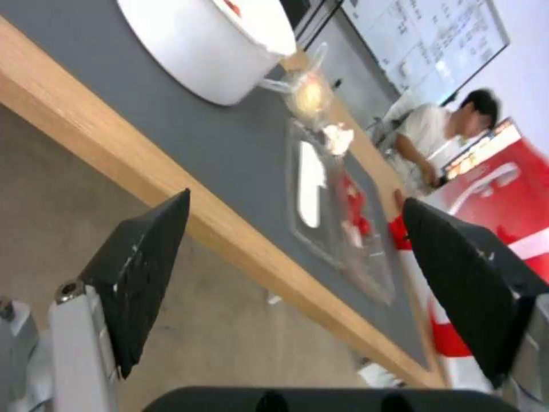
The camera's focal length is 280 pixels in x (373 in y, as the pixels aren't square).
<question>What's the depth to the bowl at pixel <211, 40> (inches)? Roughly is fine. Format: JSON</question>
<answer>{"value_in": 10}</answer>
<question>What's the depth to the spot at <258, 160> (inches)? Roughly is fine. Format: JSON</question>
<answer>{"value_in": 14}</answer>
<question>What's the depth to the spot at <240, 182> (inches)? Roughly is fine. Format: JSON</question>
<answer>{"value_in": 12}</answer>
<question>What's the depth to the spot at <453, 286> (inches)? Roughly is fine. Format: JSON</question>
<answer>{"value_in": 4}</answer>
